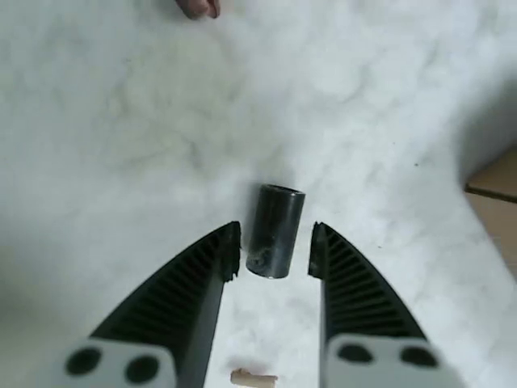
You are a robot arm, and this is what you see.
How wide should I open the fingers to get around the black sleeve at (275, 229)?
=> I'd say 17 millimeters.
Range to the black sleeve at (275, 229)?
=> Maybe 136 millimeters.
